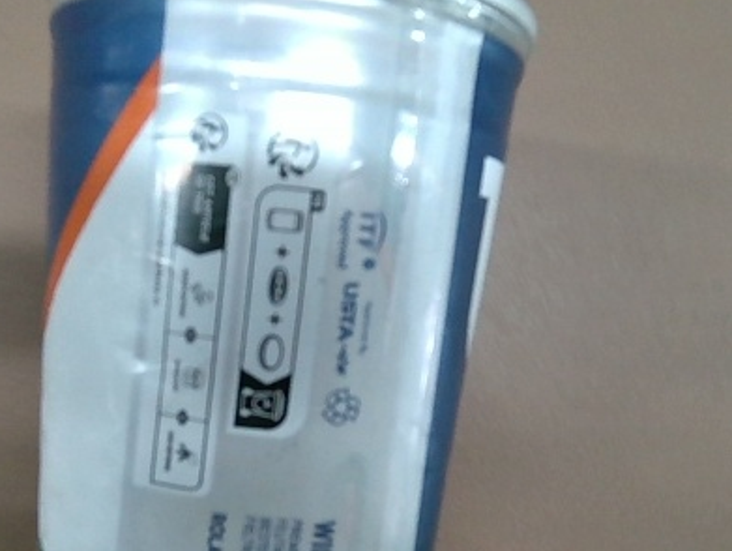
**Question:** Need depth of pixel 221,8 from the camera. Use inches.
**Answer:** 3.4 in

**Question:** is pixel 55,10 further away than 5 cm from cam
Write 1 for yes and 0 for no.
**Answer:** 1

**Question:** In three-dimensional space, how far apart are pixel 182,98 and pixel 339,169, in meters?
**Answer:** 0.021 m

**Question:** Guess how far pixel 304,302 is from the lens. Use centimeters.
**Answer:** 9.2 cm

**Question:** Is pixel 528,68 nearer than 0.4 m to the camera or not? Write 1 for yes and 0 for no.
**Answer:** 1

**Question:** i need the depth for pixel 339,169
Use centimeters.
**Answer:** 9.1 cm

